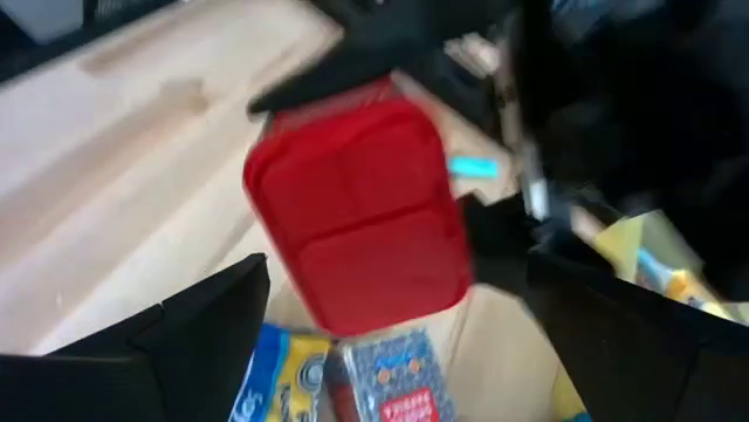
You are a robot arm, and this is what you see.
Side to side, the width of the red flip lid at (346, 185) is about 4.5 centimeters.
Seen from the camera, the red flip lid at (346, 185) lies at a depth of 9.1 centimeters.
